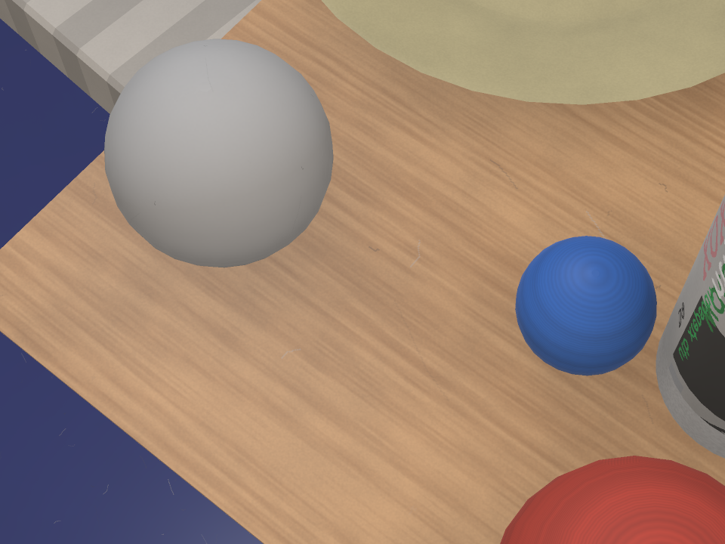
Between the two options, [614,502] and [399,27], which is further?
[399,27]

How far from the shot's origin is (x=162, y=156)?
0.342m

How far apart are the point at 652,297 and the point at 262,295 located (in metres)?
0.117

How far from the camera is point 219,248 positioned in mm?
355

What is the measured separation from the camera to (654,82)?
402 mm

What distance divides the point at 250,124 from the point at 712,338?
0.133m

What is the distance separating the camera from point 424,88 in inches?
16.65

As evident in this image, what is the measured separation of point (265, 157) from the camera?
1.127 ft

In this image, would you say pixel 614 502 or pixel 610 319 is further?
pixel 610 319

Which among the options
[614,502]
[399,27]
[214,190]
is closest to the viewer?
[614,502]

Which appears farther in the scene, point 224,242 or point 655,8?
point 655,8

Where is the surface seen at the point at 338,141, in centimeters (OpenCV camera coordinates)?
(-0.8, -4.3, 41.4)

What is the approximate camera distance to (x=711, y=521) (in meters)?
0.287

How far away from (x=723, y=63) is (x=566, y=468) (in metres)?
0.142

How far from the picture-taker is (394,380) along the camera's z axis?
1.228 feet

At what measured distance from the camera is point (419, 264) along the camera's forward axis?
0.392 m

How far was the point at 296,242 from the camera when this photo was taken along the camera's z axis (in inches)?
15.61

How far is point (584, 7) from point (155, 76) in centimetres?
16.0

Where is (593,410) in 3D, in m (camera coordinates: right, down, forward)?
(0.067, 0.040, 0.369)

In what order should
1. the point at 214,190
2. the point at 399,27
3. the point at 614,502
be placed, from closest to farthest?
the point at 614,502 < the point at 214,190 < the point at 399,27

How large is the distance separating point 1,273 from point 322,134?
0.372ft

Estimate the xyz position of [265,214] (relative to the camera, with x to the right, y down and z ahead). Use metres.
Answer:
(-0.027, -0.016, 0.349)

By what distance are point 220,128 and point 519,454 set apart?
0.410 feet
